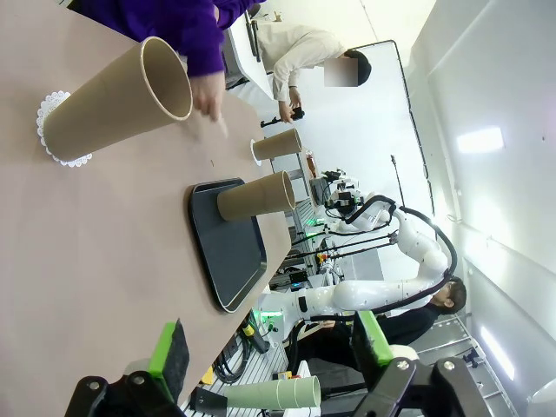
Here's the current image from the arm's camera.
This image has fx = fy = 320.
**Please report the distance between the lens and the surface at (x=473, y=274). Report lengths in metres.**
That's 3.19 m.

**What is the depth value of the surface at (x=321, y=99) in metres?**
It's about 3.25 m away.

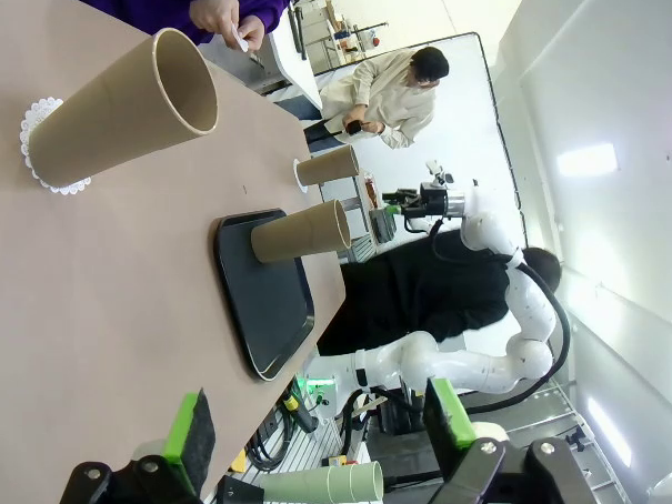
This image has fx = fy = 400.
**Please report the distance between the lens and the surface at (x=280, y=285). Report lengths in metres.**
That's 0.76 m.

**What is the depth value of the surface at (x=273, y=172) in metres?**
It's about 0.89 m away.

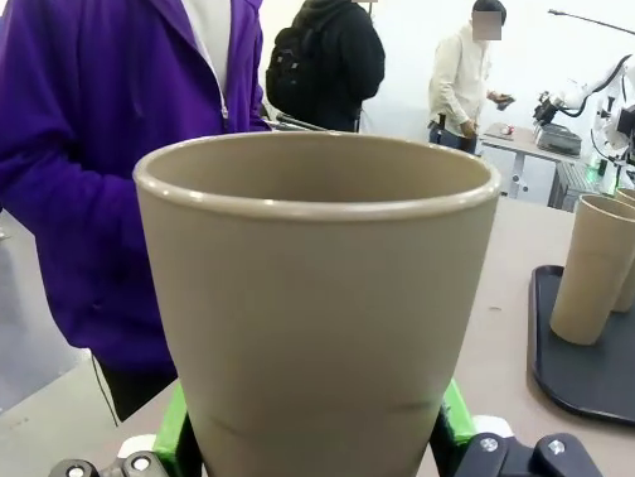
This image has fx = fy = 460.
**Please report the distance between the lens and the surface at (x=437, y=269). Report lengths in metres.**
That's 0.07 m.

**What is the depth value of the surface at (x=628, y=283) in metres?**
It's about 0.51 m away.

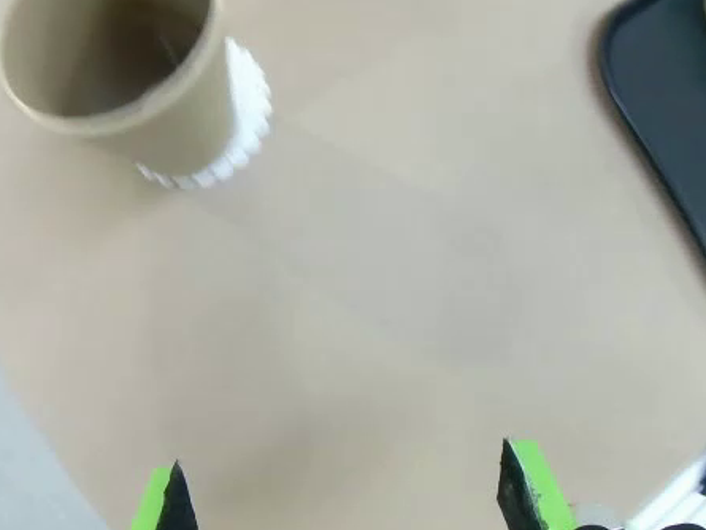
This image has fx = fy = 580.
**Please report the distance between the lens and the surface at (x=559, y=142). Report lengths in metres.**
That's 0.35 m.

**What is the depth value of the surface at (x=372, y=100) in metres?**
It's about 0.34 m away.

